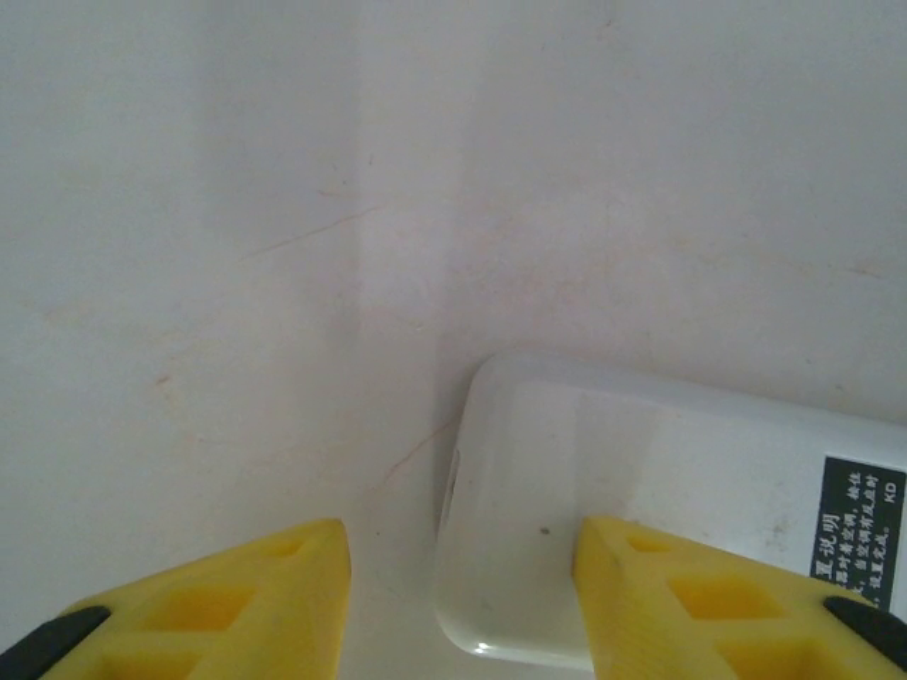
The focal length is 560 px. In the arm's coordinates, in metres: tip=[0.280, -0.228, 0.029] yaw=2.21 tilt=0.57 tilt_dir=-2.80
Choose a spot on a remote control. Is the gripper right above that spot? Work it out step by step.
Remote control: pixel (624, 496)
Going straight down, the gripper lands at: (463, 546)
Offset right in the image ≈ 0.027 m
Offset up in the image ≈ 0.008 m
Image right, in the arm's axes = (cos(yaw), sin(yaw)) = (cos(2.21), sin(2.21)) = (-0.597, 0.803)
Image up, in the arm's axes = (-sin(yaw), cos(yaw)) = (-0.803, -0.597)
Move = offset right × image right + offset up × image up = 0.027 × (-0.597, 0.803) + 0.008 × (-0.803, -0.597) = (-0.023, 0.017) m
Goal = tip + move = (0.280, -0.228) + (-0.023, 0.017) = (0.257, -0.211) m
Length of the move = √((-0.023)² + 0.017²) = 0.029 m
Lined up (within 0.02 m)? 0.029 ≥ 0.02, so no
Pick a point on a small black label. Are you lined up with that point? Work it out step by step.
Small black label: pixel (862, 517)
Going straight down, the gripper lands at: (463, 546)
Offset right in the image ≈ 0.073 m
Offset up in the image ≈ 0.002 m
Image right, in the arm's axes = (cos(yaw), sin(yaw)) = (cos(2.21), sin(2.21)) = (-0.597, 0.803)
Image up, in the arm's axes = (-sin(yaw), cos(yaw)) = (-0.803, -0.597)
Move = offset right × image right + offset up × image up = 0.073 × (-0.597, 0.803) + 0.002 × (-0.803, -0.597) = (-0.045, 0.057) m
Goal = tip + move = (0.280, -0.228) + (-0.045, 0.057) = (0.235, -0.171) m
Length of the move = √((-0.045)² + 0.057²) = 0.073 m
Lined up (within 0.02 m)? 0.073 ≥ 0.02, so no
